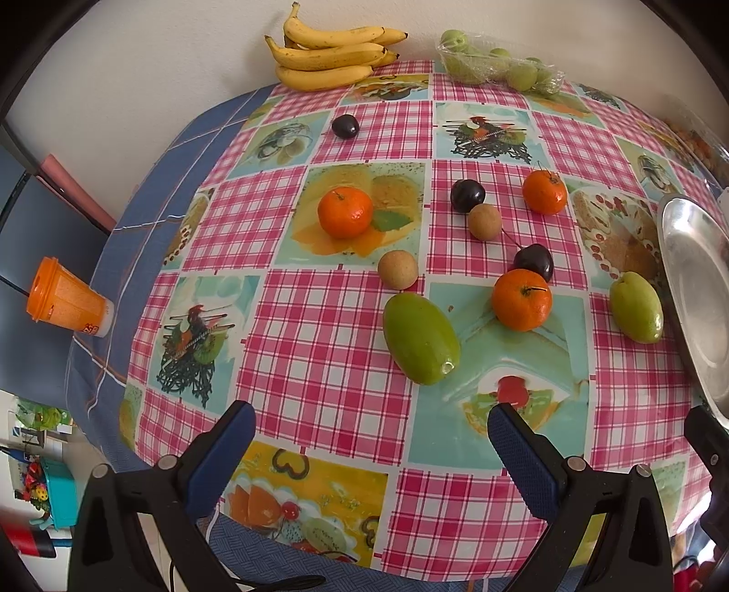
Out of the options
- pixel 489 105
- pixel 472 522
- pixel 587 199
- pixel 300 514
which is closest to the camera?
pixel 472 522

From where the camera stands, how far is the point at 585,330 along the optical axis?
148mm

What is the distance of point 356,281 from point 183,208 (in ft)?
0.929

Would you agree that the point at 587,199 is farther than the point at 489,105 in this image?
No

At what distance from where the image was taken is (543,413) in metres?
0.138

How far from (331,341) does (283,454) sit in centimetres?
8.2

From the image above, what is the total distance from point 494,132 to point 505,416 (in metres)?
0.282

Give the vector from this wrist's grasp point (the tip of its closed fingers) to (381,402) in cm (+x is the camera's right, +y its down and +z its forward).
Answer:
(0.7, 1.4, 3.1)

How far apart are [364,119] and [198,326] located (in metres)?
0.286

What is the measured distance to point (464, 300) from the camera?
173 mm

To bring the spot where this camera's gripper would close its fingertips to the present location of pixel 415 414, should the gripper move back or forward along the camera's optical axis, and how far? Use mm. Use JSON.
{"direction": "forward", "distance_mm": 25}

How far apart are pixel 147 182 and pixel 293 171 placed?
40.9 cm

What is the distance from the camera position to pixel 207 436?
0.244 feet

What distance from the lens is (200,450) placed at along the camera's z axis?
2.66 inches

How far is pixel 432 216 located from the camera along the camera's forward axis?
7.91 inches

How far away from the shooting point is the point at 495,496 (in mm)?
126

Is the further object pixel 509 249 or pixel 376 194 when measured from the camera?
pixel 376 194

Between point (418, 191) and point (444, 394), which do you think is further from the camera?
point (418, 191)

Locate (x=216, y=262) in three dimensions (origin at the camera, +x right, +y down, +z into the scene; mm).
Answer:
(-145, -56, 233)

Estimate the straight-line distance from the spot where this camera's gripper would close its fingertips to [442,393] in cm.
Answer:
5.1

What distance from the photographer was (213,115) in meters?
0.413

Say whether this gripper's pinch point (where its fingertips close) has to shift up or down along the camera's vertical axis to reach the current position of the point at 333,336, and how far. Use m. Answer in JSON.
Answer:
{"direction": "up", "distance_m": 0.025}

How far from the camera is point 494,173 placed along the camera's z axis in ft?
0.668

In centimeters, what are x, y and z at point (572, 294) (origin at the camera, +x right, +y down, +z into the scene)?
(14.2, -1.8, 15.7)

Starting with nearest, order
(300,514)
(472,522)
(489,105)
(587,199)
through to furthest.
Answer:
(472,522)
(300,514)
(587,199)
(489,105)

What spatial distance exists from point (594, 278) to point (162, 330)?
0.379 metres

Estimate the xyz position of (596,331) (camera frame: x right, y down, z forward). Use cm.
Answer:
(15.6, 0.7, 14.6)
